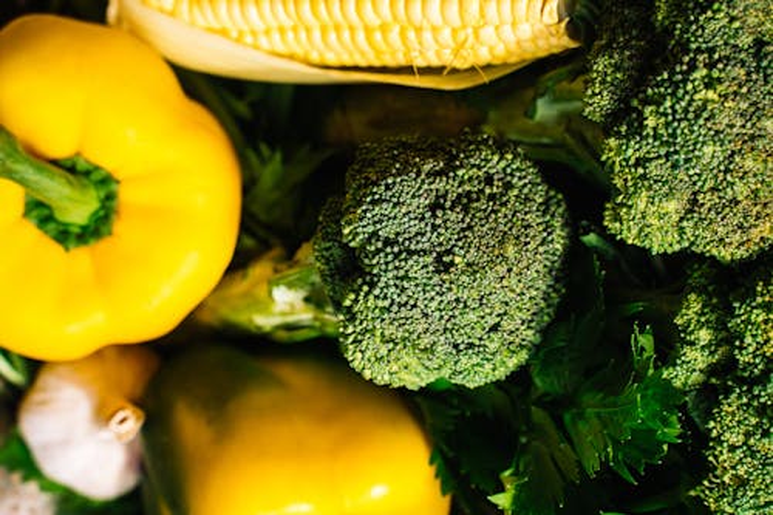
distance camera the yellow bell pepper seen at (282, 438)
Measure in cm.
about 41.0 cm
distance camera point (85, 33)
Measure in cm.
about 40.7 cm
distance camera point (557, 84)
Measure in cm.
about 40.3 cm
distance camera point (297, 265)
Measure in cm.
about 42.5 cm
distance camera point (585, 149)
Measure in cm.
about 40.8 cm
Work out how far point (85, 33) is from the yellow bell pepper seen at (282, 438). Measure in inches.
about 5.4 in
